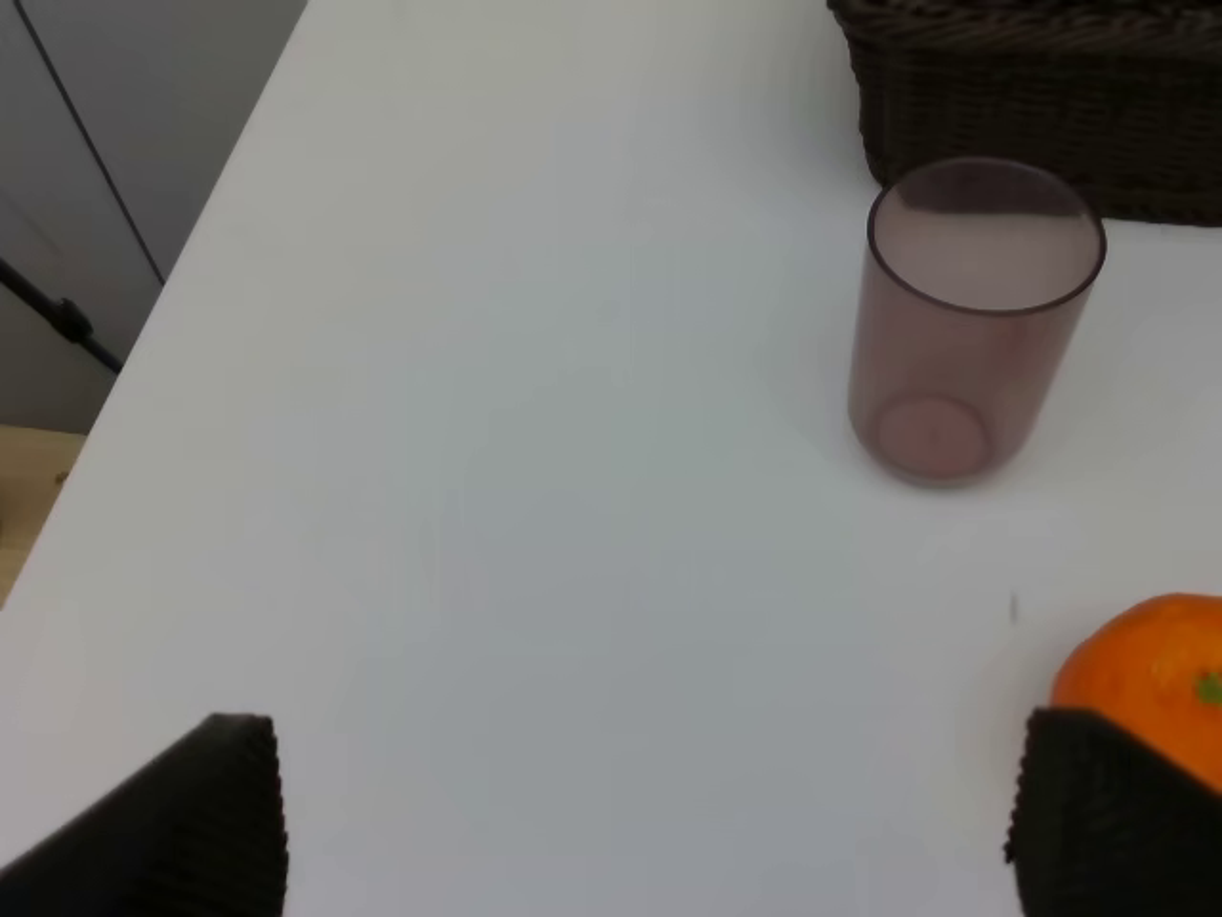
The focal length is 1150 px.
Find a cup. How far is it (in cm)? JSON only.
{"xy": [986, 253], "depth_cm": 36.5}
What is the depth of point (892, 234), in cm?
34.9
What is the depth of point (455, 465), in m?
0.41
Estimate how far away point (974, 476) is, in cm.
38.0
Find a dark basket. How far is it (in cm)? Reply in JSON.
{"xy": [1093, 90], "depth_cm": 38.4}
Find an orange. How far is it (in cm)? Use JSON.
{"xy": [1148, 673], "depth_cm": 28.8}
